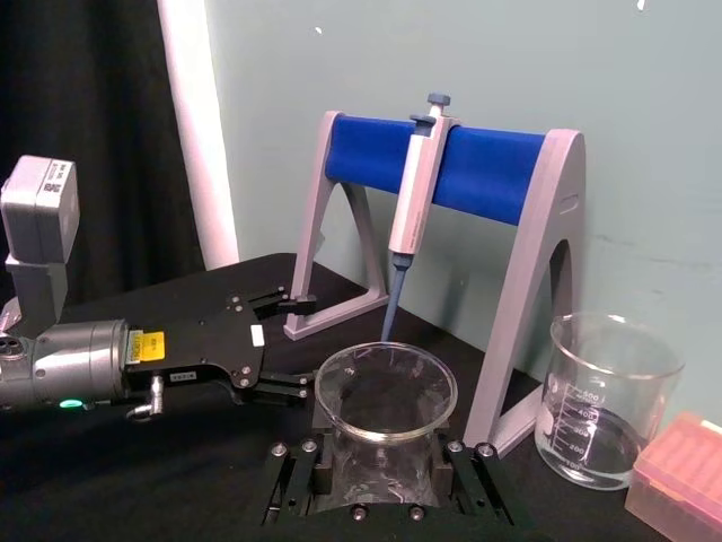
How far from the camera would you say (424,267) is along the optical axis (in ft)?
1.93

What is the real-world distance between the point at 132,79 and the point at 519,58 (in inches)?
30.15

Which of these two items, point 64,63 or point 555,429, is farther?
point 64,63

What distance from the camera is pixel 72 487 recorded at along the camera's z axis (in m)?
0.36

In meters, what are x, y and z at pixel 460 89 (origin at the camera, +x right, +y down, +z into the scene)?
(0.109, -0.192, 0.469)

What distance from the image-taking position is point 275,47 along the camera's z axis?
0.73 metres

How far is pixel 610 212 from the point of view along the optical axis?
0.38 metres

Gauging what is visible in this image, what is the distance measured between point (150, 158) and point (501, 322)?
0.84 metres

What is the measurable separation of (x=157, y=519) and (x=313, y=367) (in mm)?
216

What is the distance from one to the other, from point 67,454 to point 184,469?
0.11 meters

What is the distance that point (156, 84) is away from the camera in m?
0.88

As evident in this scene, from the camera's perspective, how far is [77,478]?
0.37 metres

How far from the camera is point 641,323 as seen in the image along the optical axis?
37.4 centimetres

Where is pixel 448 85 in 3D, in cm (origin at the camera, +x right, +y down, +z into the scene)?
(9.8, -20.2, 48.0)

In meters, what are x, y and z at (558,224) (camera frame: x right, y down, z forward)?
(0.146, -0.034, 0.322)

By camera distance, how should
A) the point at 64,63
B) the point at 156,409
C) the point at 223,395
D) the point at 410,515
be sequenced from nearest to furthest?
1. the point at 410,515
2. the point at 156,409
3. the point at 223,395
4. the point at 64,63

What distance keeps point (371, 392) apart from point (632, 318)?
1.048 feet

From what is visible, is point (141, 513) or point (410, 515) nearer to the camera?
point (410, 515)

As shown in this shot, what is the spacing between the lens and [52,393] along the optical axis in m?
0.29

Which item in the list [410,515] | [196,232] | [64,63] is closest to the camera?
[410,515]

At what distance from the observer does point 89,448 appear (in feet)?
1.31

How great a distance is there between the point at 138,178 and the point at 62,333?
28.26 inches

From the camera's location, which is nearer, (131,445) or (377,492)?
(377,492)
